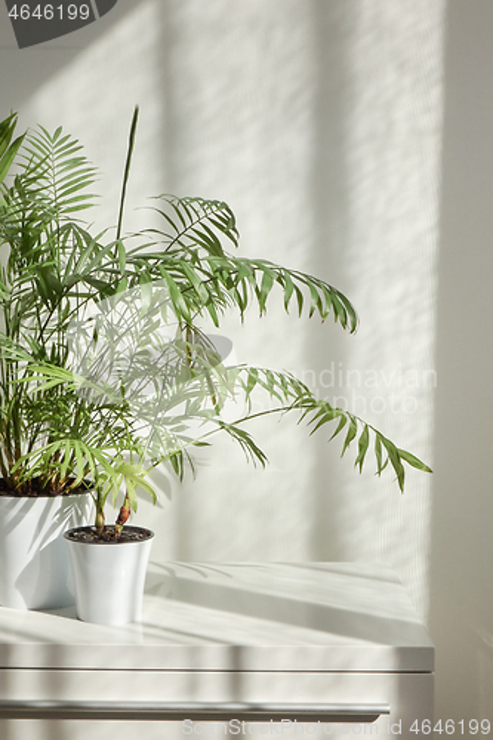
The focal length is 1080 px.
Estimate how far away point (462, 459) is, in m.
1.719
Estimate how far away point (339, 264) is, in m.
1.714
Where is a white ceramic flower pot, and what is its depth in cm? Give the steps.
Position in the image: (110, 577)
Edge pixels: (105, 623), (126, 527)
Apparent size = sqrt((126 - 105)**2 + (623 - 527)**2) = 98 px
True size ~ 12.5 cm
Distance = focal length * true size / apparent size = 1080 * 12.5 / 98 = 137.8 cm
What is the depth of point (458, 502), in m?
1.722
